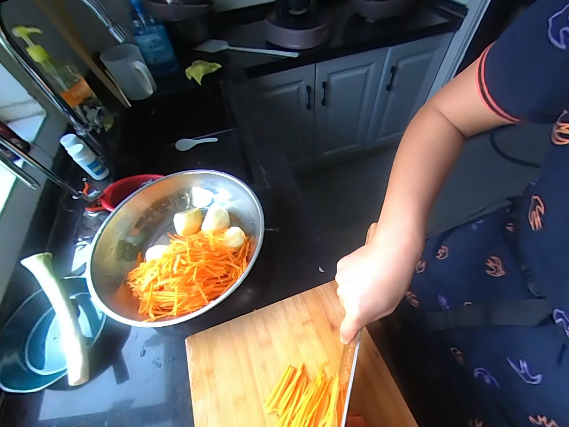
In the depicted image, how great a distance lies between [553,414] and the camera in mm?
298

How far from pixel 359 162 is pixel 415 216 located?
142.5cm

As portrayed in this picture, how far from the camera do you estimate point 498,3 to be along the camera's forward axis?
963 mm

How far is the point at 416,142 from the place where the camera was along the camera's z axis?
1.052 feet

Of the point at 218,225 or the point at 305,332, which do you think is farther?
the point at 218,225

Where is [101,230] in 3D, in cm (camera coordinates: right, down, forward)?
(-34.9, 3.3, 46.2)

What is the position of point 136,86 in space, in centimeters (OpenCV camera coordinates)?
(-52.0, -44.6, 85.2)

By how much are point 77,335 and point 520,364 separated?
0.63m

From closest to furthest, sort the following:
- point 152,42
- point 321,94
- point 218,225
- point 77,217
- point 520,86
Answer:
point 520,86 < point 218,225 < point 77,217 < point 152,42 < point 321,94

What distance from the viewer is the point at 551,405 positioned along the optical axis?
0.963 feet

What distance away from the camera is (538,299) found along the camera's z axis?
0.29 meters

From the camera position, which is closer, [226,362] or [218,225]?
[226,362]

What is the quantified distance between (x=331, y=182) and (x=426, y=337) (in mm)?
1268

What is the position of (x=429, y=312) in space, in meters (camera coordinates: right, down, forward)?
(0.279, 0.192, 0.467)

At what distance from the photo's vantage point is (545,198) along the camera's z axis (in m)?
0.22

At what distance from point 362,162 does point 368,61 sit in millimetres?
592

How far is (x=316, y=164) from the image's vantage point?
4.904ft

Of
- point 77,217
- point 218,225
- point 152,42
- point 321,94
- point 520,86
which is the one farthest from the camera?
point 321,94

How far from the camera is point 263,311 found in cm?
40.2

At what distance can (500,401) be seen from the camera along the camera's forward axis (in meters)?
0.36

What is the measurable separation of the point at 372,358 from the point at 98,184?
75.4 centimetres

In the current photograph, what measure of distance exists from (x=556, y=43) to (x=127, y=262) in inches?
24.91

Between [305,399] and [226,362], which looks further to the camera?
[226,362]
